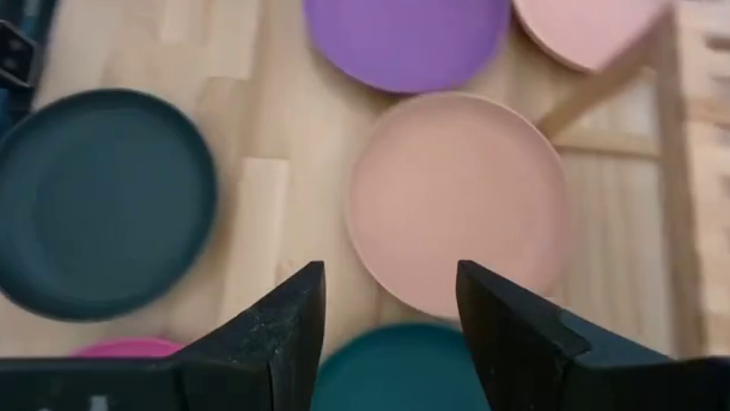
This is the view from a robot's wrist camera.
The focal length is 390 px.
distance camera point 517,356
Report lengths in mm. 74 millimetres
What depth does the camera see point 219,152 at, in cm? 35.4 centimetres
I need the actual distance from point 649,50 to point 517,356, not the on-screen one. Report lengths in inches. 9.6 inches
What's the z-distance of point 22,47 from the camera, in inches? 13.2 inches
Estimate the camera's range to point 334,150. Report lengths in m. 0.362 metres
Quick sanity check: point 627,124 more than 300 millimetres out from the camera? yes
